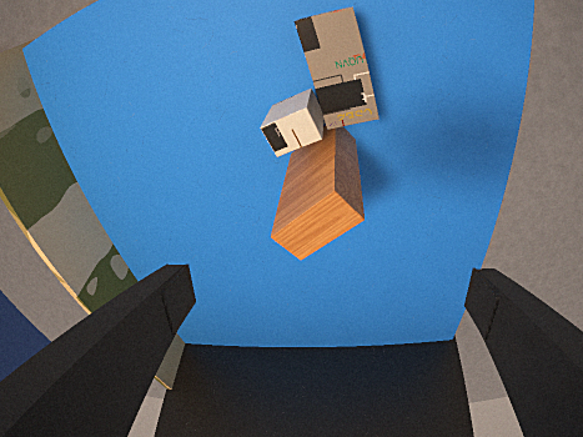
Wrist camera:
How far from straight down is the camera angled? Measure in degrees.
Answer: about 39°
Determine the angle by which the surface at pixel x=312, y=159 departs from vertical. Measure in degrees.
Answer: about 0°
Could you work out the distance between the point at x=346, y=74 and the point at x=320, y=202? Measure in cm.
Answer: about 17.7 centimetres
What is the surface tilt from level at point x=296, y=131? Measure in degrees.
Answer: about 0°
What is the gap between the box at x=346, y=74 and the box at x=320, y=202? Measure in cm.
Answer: about 0.6 centimetres
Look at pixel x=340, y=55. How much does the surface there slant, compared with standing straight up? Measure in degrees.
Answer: about 90°
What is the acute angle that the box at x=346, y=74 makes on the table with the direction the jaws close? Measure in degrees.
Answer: about 75°
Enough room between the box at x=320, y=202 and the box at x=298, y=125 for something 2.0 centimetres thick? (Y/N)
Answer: N
